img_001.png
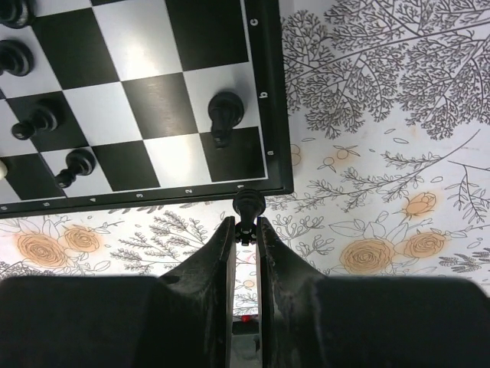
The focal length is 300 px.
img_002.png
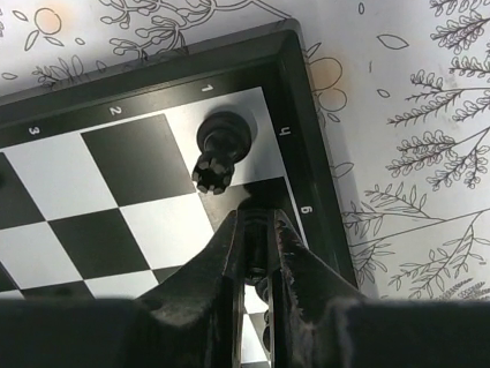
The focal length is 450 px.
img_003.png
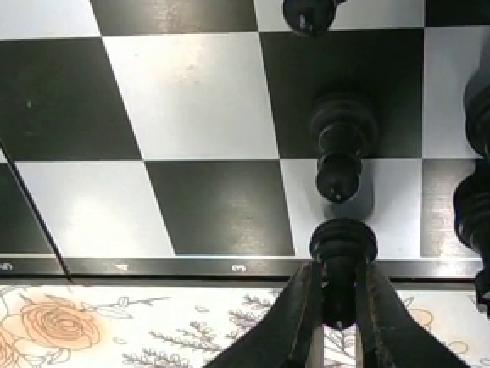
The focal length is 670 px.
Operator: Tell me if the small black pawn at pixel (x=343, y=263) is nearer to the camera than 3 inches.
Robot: no
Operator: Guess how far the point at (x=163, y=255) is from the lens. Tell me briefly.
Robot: It's about 7.0 inches away.
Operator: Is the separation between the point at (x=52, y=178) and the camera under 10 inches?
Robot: yes
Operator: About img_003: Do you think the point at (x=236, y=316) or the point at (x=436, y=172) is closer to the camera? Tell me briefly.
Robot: The closer one is the point at (x=436, y=172).
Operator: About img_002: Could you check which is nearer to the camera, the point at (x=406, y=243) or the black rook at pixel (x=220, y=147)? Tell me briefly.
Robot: That's the black rook at pixel (x=220, y=147).
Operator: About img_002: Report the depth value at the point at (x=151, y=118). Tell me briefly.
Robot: 5.8 inches from the camera.
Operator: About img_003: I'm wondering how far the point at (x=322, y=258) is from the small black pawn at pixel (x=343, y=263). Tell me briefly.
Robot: I get 0.2 inches.
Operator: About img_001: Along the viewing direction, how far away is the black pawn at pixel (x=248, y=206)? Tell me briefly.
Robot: Its depth is about 6.1 inches.
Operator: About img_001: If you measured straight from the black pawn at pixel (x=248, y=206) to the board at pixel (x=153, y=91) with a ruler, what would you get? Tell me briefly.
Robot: The distance is about 2.9 inches.
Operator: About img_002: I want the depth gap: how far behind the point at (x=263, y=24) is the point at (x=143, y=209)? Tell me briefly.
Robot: Roughly 1.0 inches farther from the camera.
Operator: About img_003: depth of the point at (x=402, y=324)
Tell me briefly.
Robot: Looks like 4.1 inches.
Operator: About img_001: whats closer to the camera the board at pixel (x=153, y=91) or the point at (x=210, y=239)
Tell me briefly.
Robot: The point at (x=210, y=239) is closest.
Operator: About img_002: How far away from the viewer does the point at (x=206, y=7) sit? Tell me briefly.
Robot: Depth: 5.6 inches.
